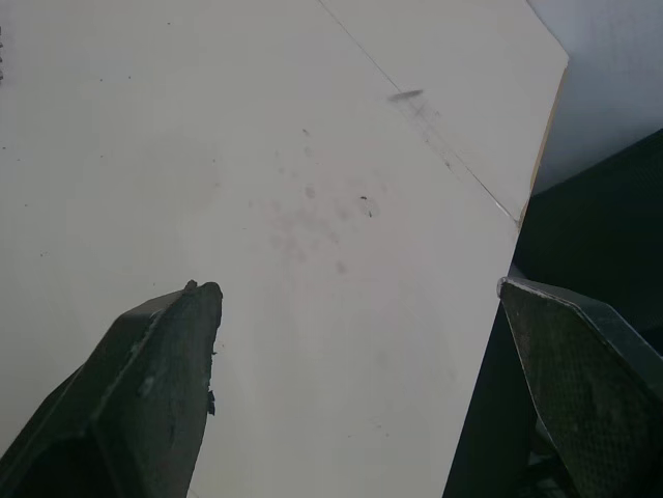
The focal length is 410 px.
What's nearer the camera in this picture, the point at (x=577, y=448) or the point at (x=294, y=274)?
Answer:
the point at (x=577, y=448)
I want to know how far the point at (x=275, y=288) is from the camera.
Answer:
approx. 223 millimetres
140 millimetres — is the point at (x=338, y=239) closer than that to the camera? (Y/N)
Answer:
N
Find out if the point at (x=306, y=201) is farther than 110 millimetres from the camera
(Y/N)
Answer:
Y
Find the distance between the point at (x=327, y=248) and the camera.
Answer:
approx. 254 millimetres
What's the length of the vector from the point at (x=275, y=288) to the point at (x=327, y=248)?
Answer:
approx. 47 millimetres
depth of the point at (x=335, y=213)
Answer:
approx. 267 millimetres
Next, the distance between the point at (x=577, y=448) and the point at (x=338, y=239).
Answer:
approx. 198 millimetres
